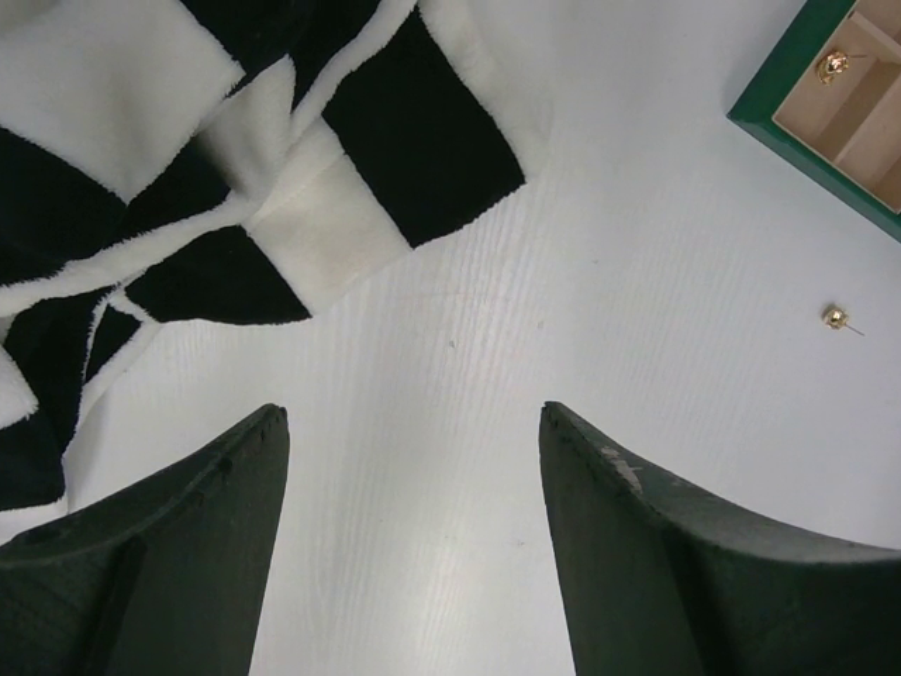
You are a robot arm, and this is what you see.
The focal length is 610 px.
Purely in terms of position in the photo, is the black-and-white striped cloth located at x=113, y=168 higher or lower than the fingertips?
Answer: Higher.
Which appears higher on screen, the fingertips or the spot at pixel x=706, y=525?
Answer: The fingertips.
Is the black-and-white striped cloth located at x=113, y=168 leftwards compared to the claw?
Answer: Yep.
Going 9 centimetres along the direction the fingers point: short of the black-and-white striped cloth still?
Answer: Nope.
